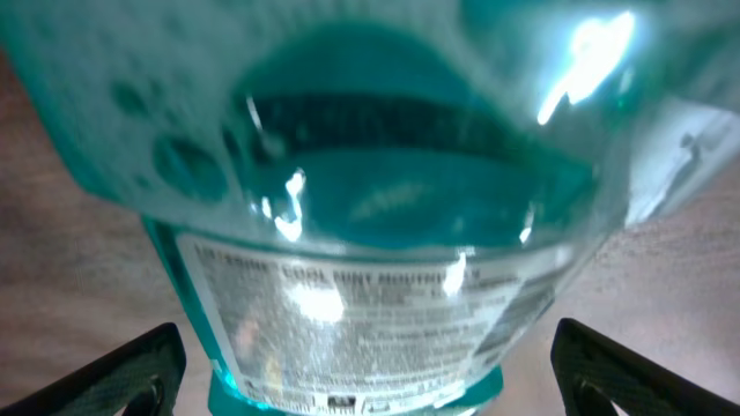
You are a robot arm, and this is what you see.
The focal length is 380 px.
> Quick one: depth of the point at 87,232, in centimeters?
8.5cm
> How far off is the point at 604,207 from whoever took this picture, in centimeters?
9.7cm
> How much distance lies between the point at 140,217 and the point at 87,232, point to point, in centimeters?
1.4cm
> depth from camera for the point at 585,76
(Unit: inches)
2.7in
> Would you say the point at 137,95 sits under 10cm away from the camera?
yes
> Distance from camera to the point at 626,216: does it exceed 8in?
no
